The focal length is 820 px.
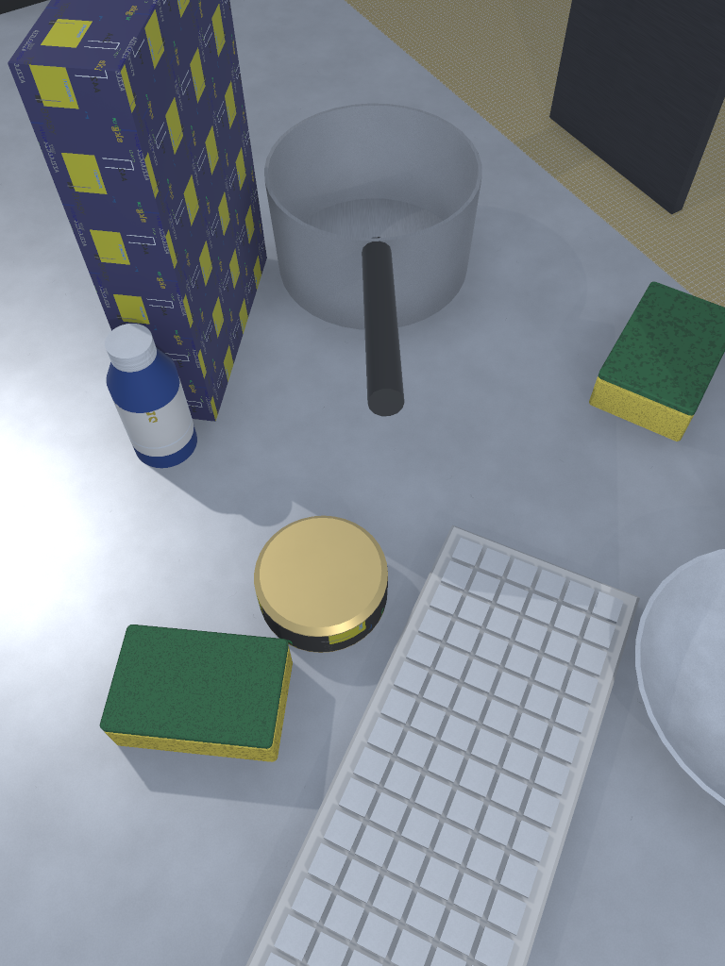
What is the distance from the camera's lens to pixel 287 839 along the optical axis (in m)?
0.462

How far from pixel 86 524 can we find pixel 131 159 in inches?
10.12

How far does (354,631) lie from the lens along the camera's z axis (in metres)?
0.503

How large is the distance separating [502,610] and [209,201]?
1.085ft

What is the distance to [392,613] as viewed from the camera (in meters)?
0.536

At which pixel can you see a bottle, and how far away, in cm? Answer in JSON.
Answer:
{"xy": [149, 397], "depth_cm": 53.6}

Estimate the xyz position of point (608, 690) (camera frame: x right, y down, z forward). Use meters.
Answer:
(0.148, 0.125, 0.492)

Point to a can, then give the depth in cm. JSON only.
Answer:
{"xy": [322, 583], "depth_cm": 51.0}

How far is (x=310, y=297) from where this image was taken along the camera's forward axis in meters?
0.666

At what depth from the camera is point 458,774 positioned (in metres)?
0.467

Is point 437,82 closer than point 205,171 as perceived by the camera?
No

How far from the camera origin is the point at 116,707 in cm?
46.8

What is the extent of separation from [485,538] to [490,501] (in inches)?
1.56

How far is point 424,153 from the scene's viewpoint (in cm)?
70.4

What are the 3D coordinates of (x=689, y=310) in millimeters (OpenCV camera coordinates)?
(251, -132, 628)

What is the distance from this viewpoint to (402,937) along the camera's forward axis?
1.379 ft

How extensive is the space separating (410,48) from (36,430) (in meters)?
1.926

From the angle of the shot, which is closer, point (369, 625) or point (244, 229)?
point (369, 625)
